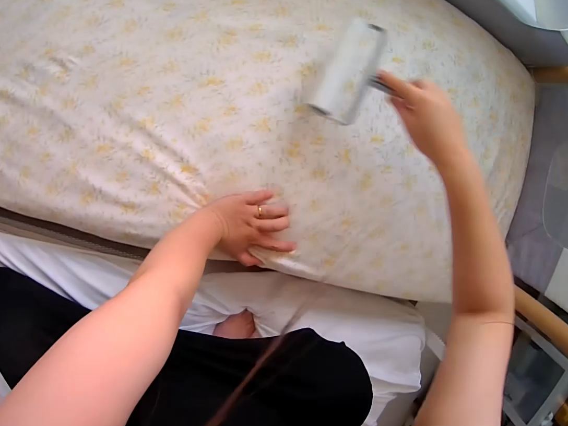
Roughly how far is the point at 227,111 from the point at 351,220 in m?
0.277

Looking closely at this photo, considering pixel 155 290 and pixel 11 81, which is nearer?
pixel 155 290

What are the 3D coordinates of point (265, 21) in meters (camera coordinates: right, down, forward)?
(-0.013, -0.303, 0.442)

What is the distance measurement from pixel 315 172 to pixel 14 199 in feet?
1.754

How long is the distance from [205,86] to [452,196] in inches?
14.80

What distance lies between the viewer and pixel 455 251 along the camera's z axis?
0.370 meters

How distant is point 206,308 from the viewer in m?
0.627

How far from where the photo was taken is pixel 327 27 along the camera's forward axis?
0.466 metres

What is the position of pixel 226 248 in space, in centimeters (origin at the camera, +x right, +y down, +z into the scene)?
(-9.5, 6.0, 52.3)

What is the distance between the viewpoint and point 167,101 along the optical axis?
1.464 ft

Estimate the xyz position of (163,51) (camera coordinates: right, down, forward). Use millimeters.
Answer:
(-170, -251, 417)

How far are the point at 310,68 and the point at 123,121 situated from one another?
0.310m

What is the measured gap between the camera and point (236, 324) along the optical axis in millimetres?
691

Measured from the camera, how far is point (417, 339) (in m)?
0.754

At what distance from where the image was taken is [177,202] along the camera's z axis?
0.497 metres

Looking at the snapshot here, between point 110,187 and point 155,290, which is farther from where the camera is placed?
point 110,187

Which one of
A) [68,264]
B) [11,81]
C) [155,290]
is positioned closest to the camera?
[155,290]

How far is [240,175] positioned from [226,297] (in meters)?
0.276

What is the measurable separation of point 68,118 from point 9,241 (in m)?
0.316

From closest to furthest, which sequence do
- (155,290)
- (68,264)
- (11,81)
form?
(155,290) < (11,81) < (68,264)

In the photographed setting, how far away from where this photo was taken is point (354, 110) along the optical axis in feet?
1.440

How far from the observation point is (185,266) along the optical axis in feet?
1.085
